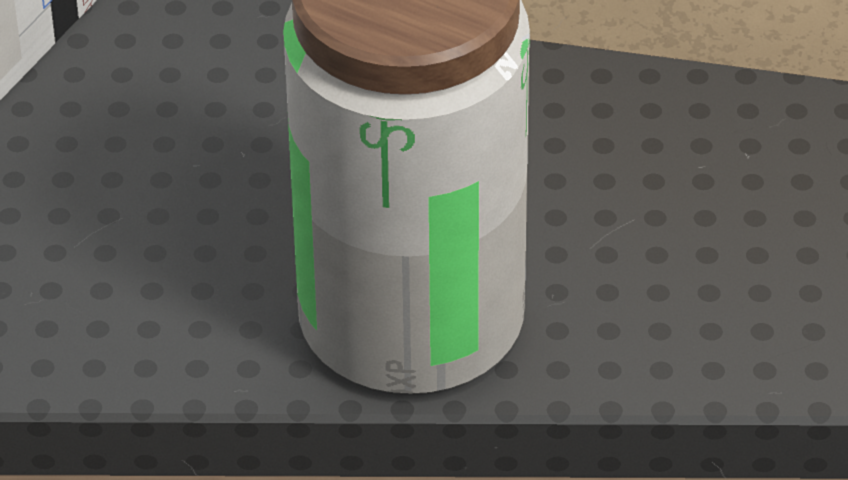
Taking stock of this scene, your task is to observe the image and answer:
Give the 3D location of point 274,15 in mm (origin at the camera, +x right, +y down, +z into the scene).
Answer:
(-50, -75, 1228)

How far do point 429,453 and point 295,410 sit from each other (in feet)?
0.144

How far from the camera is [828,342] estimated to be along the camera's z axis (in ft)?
3.704

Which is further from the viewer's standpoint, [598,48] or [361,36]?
[598,48]

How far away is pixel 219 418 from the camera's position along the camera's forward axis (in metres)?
1.112

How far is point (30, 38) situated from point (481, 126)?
0.226 metres

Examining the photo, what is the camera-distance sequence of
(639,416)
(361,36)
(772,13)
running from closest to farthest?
1. (361,36)
2. (639,416)
3. (772,13)

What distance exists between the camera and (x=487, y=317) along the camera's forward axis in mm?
1097

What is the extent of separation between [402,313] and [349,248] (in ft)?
0.094

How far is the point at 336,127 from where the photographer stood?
1.032 meters

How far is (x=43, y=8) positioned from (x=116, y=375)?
145 mm

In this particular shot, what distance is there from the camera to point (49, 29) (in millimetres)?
1211

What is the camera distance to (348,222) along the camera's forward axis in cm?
105.9

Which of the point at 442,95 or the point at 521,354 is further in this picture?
the point at 521,354

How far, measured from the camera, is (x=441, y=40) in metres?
1.013

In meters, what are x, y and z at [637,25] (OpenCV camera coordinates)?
(0.070, -0.070, 1.205)

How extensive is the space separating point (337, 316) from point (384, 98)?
9.7cm

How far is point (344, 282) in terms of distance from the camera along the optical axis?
1080mm

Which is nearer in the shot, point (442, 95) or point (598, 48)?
point (442, 95)

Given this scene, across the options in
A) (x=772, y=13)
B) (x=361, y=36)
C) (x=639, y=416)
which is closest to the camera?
(x=361, y=36)

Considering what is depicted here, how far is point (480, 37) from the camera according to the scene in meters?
1.014

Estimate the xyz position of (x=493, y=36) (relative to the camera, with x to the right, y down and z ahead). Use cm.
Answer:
(1.9, -5.6, 101.7)

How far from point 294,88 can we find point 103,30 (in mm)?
197
